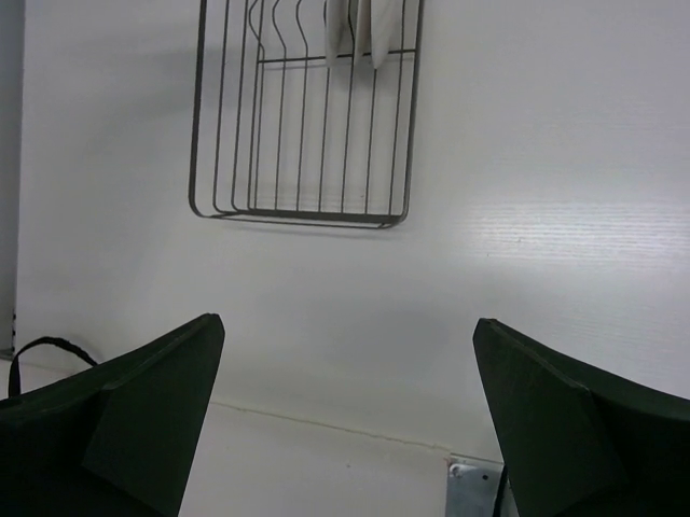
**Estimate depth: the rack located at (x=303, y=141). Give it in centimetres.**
54.8 cm

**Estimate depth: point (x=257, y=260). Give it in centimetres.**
57.6 cm

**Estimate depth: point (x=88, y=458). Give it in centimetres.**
7.4 cm

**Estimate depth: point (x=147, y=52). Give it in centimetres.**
63.0 cm

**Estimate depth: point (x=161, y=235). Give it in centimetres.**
62.7 cm

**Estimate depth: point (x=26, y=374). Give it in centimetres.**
71.9 cm

